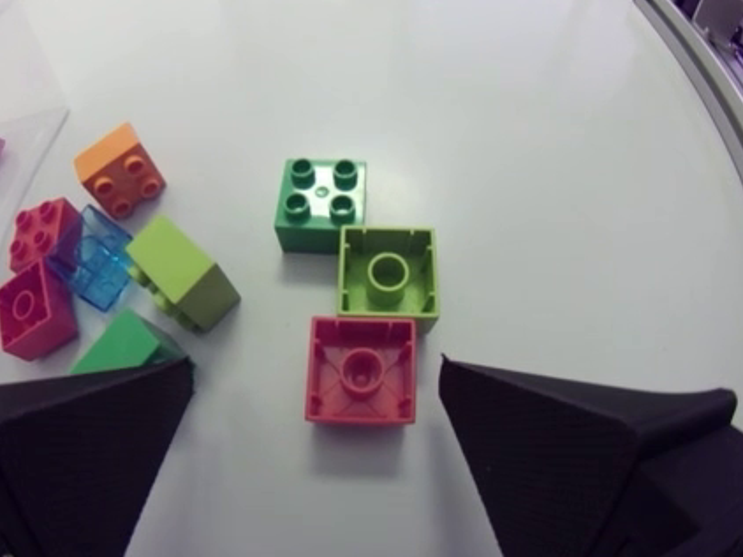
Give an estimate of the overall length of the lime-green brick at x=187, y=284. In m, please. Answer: It comes to about 0.042 metres.
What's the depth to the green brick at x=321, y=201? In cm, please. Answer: 14.4 centimetres from the camera.
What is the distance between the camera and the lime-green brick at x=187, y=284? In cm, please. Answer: I'd estimate 12.0 centimetres.
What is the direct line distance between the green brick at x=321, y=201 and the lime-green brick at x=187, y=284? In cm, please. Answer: roughly 5.7 centimetres
